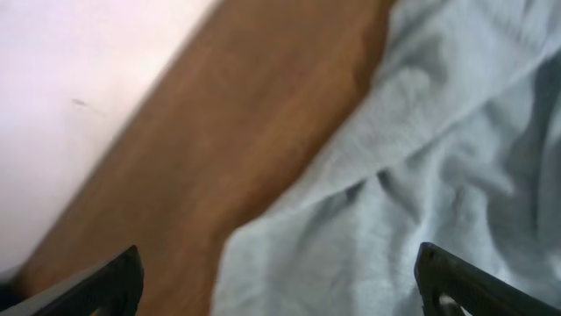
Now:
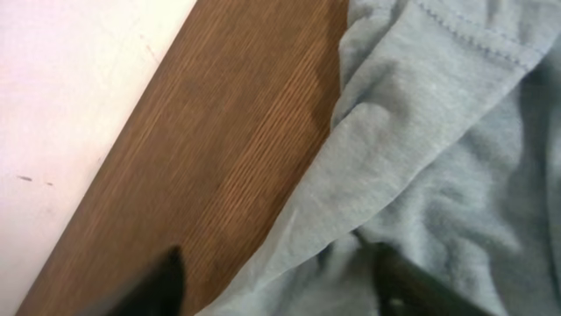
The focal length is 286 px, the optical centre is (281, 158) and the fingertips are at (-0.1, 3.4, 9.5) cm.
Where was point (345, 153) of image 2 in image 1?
[386, 107]
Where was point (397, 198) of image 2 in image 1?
[424, 147]
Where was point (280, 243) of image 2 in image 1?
[323, 174]
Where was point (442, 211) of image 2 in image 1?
[457, 161]
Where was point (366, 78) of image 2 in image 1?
[413, 45]
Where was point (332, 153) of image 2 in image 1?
[374, 106]
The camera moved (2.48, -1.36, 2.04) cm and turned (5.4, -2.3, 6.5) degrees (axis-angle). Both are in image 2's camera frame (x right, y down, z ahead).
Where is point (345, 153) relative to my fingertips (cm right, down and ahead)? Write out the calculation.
In image 1: (386, 107)
Lens distortion: small
With the camera's turn undone = (386, 107) rotated by (-5.4, 2.3, -6.5) degrees = (393, 122)
Shift in x = 393 − 345 = 48 px
Pixels from centre = 393 − 281 = 112 px
Depth = (focal length × move right − pixels from centre × move ahead) ÷ shift = (286 × 2.48 − 112 × 2.04) ÷ 48 = (709.28 − 228.48) ÷ 48 = 480.8 ÷ 48 = 10.0 cm
Right of the camera = (x − centre x) × depth ÷ focal length = (345 − 281) × 10.0 ÷ 286 = 2.2 cm
Down from the camera = (y − centre y) × depth ÷ focal length = (153 − 158) × 10.0 ÷ 286 = -0.2 cm
From the fingertips = (right, down, depth) − fingertips = (2.2, -0.2, 10.0) − (-0.1, 3.4, 9.5) = (2.3, -3.6, 0.5) cm
Would the fingertips close on that exact spot? no
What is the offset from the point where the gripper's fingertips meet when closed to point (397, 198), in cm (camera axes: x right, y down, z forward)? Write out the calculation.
In image 1: (424, 147)
Lens distortion: small
With the camera's turn undone = (424, 147) rotated by (-5.4, 2.3, -6.5) degrees = (438, 157)
Shift in x = 438 − 397 = 41 px
Pixels from centre = 438 − 281 = 157 px
Depth = (focal length × move right − pixels from centre × move ahead) ÷ shift = (286 × 2.48 − 157 × 2.04) ÷ 41 = (709.28 − 320.28) ÷ 41 = 389 ÷ 41 = 9.5 cm
Right of the camera = (x − centre x) × depth ÷ focal length = (397 − 281) × 9.5 ÷ 286 = 3.9 cm
Down from the camera = (y − centre y) × depth ÷ focal length = (198 − 158) × 9.5 ÷ 286 = 1.3 cm
From the fingertips = (right, down, depth) − fingertips = (3.9, 1.3, 9.5) − (-0.1, 3.4, 9.5) = (4.0, -2.1, 0.0) cm
Would the fingertips close on that exact spot? no
